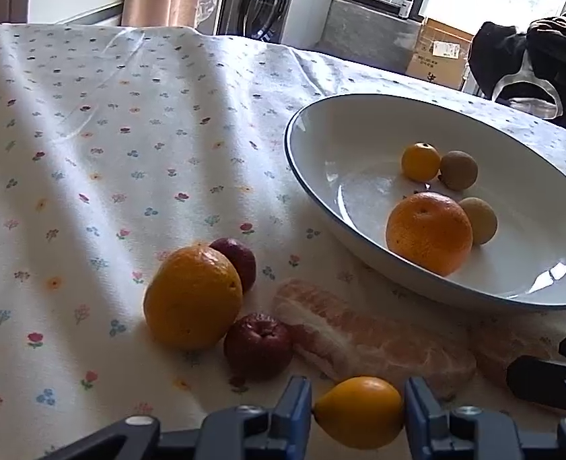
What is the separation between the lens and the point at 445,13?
2.549 metres

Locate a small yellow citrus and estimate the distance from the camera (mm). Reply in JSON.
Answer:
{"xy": [359, 412], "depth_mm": 124}

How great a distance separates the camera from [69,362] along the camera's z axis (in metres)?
0.175

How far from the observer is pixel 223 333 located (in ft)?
0.605

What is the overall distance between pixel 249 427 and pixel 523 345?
165 mm

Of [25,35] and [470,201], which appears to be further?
[25,35]

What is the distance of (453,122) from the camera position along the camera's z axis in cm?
34.9

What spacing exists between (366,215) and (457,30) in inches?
96.48

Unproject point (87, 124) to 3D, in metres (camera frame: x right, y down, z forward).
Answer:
(-0.131, -0.070, 0.312)

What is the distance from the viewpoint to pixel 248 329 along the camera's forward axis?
0.183 m

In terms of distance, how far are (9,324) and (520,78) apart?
122.6 centimetres

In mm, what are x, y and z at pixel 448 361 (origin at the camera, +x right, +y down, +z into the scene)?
(65, 52, 186)

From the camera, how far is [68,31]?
0.453m

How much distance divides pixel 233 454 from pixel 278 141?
0.910 ft

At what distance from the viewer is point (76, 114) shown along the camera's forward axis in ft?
1.050

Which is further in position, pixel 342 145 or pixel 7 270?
pixel 342 145

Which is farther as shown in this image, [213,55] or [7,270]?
[213,55]

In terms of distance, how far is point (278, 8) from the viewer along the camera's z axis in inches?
76.27

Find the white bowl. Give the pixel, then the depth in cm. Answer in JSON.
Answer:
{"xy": [561, 231], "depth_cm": 28.9}
